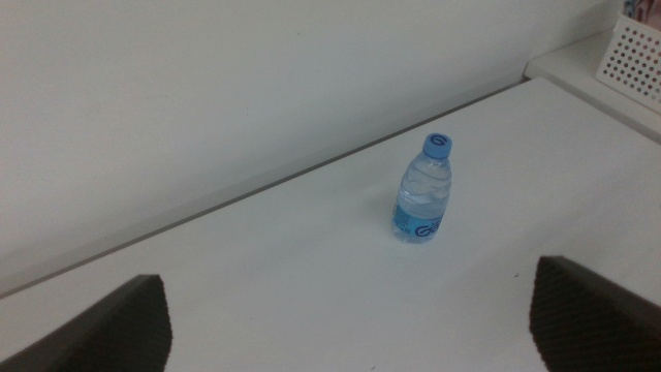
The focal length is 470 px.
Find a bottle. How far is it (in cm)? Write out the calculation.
Pixel: (423, 202)
Opposite edges: (400, 179), (449, 192)
Size in pixels = √((449 − 400)² + (192 − 179)²) = 51 px
Actual size ≈ 6.2 cm
Depth = focal length × actual size / size in pixels = 470 × 6.2 / 51 = 57.1 cm
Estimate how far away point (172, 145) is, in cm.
61.4
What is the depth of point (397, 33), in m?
0.714
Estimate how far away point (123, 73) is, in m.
0.516
